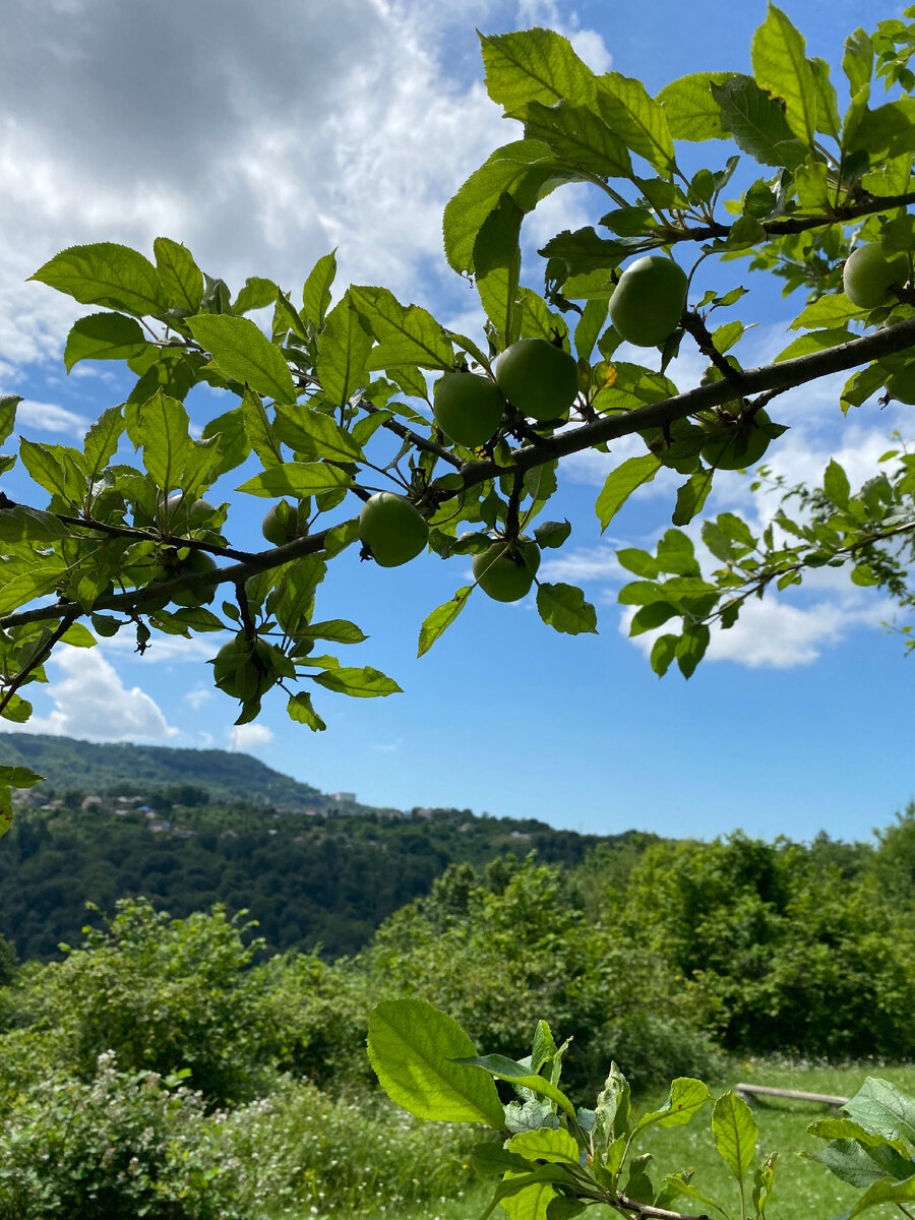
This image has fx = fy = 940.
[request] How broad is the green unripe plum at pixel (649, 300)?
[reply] Something like 3.9 cm.
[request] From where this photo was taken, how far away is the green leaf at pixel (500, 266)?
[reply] The camera is 41.8 cm from the green leaf at pixel (500, 266).
